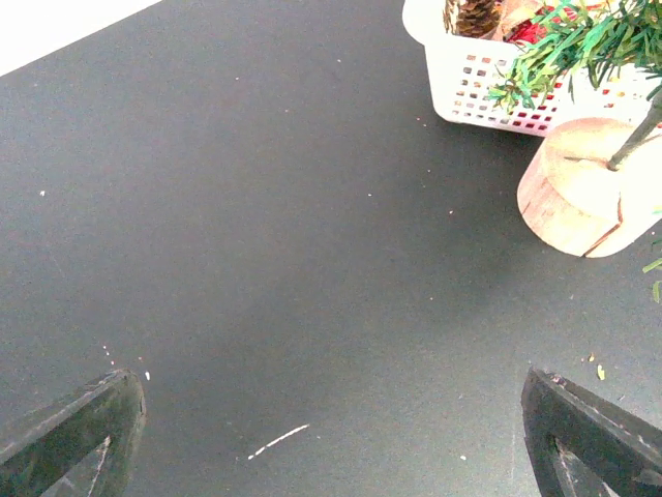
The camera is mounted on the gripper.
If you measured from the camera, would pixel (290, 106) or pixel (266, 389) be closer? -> pixel (266, 389)
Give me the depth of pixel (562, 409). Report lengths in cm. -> 7.8
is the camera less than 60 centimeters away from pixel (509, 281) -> Yep.
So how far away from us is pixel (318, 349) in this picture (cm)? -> 28.2
